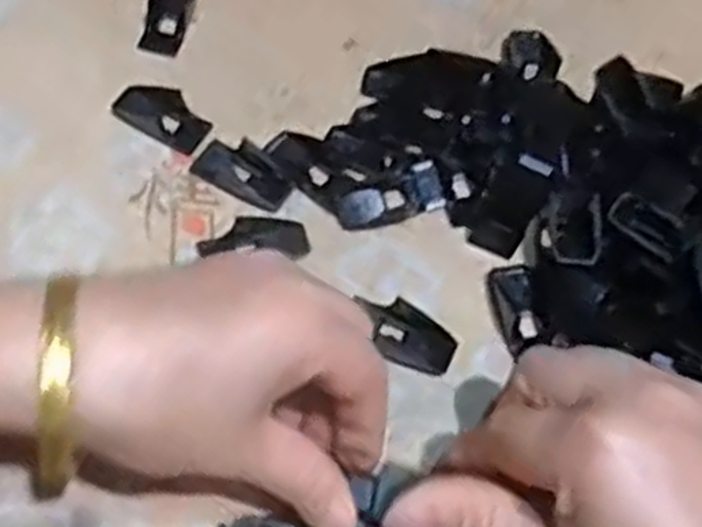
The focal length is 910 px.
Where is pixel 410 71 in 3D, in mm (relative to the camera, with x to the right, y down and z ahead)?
(25, -83, 393)

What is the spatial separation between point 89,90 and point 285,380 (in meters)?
0.191

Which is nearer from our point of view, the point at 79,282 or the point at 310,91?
the point at 79,282

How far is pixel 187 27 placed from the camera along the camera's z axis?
1.338ft

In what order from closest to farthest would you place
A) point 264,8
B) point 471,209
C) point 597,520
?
point 597,520
point 471,209
point 264,8

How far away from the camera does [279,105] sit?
390 millimetres

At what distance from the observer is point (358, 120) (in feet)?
1.262

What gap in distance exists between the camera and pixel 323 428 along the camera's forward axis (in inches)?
12.19

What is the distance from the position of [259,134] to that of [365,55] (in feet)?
0.219

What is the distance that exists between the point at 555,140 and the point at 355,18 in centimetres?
11.8

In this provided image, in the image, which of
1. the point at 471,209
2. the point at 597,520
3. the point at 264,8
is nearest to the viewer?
the point at 597,520

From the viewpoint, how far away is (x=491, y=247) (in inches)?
14.19

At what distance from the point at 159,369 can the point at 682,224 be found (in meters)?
0.210

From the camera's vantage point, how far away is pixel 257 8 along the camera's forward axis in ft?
1.367

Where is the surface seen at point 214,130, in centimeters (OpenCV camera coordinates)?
(-5.8, -5.6, 37.9)

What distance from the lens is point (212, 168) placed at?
0.371 m

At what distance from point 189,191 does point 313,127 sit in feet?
0.194

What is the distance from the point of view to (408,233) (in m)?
0.365

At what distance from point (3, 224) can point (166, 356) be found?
0.483 feet

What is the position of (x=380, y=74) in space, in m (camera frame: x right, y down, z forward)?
(0.012, -0.083, 0.397)

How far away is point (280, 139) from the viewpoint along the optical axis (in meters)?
0.376

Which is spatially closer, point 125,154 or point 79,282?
point 79,282
